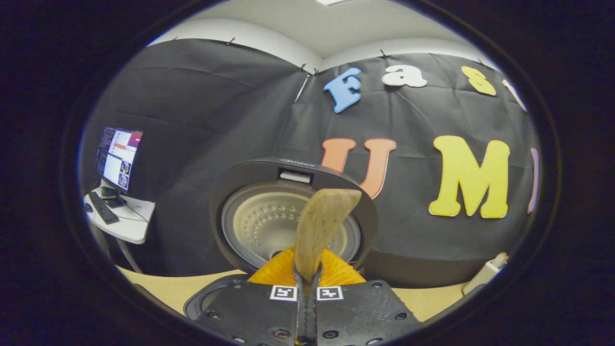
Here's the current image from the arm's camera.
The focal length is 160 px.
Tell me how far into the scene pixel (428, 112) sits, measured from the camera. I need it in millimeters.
424 millimeters

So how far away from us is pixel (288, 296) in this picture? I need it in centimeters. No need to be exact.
6 centimeters

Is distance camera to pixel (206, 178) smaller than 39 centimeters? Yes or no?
No

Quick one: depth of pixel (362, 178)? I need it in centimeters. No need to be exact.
58 centimeters

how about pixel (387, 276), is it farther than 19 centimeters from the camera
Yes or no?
Yes

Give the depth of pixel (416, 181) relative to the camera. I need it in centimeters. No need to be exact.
44 centimeters

